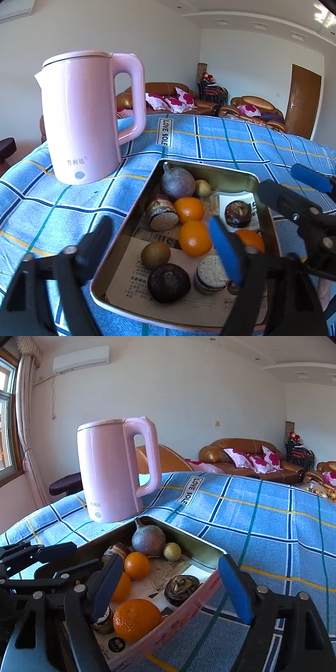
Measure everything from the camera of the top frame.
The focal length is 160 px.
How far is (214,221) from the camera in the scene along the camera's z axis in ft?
0.33

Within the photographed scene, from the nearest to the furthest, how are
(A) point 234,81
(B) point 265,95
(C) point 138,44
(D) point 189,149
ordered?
(D) point 189,149 → (C) point 138,44 → (B) point 265,95 → (A) point 234,81

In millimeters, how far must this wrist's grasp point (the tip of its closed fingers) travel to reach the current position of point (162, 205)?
39

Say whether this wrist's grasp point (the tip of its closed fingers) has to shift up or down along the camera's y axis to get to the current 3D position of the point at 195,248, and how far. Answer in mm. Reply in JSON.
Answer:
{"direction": "down", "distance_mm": 33}

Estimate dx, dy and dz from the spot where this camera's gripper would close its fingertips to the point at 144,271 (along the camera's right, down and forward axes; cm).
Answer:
(-1.6, 5.8, 0.1)

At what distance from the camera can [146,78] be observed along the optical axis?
2.60 m

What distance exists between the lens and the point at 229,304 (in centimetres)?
9.8

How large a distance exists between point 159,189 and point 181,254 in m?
0.09

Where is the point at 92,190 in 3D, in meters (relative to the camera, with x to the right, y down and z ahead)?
(-0.118, 0.035, 0.228)

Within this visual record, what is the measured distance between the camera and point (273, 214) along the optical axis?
197 millimetres

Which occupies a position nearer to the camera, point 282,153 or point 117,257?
point 117,257

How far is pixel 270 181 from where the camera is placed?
0.330ft

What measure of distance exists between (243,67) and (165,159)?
14.605 ft

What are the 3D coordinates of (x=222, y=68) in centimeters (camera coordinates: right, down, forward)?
(151.1, -272.5, 353.3)

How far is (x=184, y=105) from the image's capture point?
250.5cm

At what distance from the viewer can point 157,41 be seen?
240.3cm

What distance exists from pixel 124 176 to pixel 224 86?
4.45m

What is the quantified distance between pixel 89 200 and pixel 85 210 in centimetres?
2.1

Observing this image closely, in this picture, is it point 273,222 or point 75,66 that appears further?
point 75,66

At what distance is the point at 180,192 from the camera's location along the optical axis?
0.640 feet

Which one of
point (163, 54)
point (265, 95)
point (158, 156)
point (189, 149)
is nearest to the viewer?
point (158, 156)

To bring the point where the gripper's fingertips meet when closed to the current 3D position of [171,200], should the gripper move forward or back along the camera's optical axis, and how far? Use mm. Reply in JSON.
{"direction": "forward", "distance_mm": 70}

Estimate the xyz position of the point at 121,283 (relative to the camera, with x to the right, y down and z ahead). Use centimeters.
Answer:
(-4.2, 10.7, 11.3)

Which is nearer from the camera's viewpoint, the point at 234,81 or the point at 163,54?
the point at 163,54

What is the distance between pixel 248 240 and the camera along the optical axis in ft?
0.41

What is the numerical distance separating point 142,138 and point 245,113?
3290 mm

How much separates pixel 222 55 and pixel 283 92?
188.1cm
